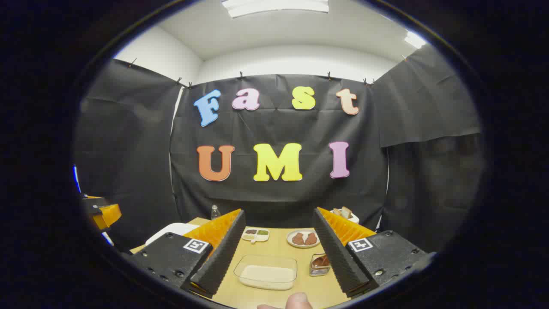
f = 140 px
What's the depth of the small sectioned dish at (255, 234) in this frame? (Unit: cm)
The small sectioned dish at (255, 234) has a depth from the camera of 70.8 cm.

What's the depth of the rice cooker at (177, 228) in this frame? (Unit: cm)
The rice cooker at (177, 228) has a depth from the camera of 44.9 cm.

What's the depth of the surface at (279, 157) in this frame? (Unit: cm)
The surface at (279, 157) has a depth from the camera of 101.1 cm.

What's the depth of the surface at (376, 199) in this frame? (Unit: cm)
The surface at (376, 199) has a depth from the camera of 89.0 cm.

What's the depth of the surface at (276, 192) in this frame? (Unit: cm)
The surface at (276, 192) has a depth from the camera of 96.7 cm.

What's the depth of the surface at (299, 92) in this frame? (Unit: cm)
The surface at (299, 92) has a depth from the camera of 106.0 cm.

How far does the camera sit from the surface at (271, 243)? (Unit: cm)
The picture puts the surface at (271, 243) at a depth of 63.0 cm.

